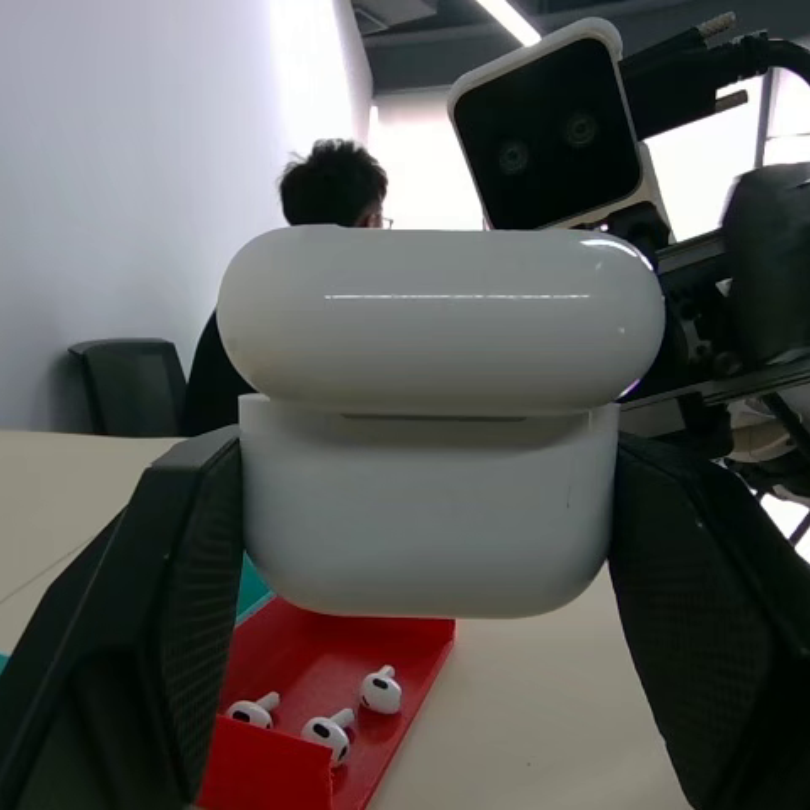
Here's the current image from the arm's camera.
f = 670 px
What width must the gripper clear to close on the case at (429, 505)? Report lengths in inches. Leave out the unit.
2.0
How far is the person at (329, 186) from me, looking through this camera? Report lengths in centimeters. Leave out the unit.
106.7
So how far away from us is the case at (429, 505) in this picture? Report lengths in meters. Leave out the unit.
0.085
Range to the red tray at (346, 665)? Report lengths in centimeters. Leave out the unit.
33.8
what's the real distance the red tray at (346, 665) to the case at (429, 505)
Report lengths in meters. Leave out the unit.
0.280
